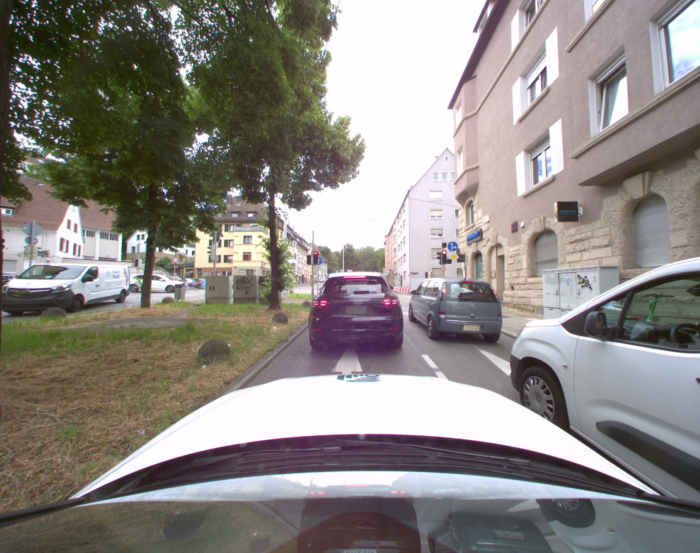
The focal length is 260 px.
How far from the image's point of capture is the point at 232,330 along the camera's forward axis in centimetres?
636

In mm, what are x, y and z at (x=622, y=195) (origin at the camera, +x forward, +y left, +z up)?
(6773, -6909, 2029)

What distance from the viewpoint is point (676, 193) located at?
5.58 meters

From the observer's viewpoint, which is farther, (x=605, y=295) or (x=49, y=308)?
(x=49, y=308)

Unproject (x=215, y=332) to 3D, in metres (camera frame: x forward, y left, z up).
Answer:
(5.91, 3.13, -1.29)

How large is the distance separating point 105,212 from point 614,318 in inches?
536

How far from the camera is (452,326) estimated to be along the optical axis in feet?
20.3

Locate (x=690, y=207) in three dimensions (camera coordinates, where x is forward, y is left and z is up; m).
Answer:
(5.38, -6.90, 1.37)

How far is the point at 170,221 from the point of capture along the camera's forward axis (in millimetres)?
9015

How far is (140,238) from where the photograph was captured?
60.4 meters

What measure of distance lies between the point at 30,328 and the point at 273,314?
555 centimetres

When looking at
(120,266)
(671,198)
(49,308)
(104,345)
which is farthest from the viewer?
(120,266)

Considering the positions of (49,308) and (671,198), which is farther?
(49,308)

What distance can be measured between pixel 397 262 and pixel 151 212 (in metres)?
43.7

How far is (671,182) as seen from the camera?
5.68 meters

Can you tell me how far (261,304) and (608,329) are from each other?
11.1 m

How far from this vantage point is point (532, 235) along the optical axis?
10.5 metres

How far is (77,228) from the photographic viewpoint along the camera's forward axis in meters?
36.7

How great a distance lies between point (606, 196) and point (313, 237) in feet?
42.0

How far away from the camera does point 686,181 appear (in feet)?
17.8

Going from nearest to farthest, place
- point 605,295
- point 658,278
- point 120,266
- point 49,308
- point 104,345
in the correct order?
point 658,278
point 605,295
point 104,345
point 49,308
point 120,266

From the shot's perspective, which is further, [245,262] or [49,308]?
[245,262]

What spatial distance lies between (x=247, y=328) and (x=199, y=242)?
4.87 metres
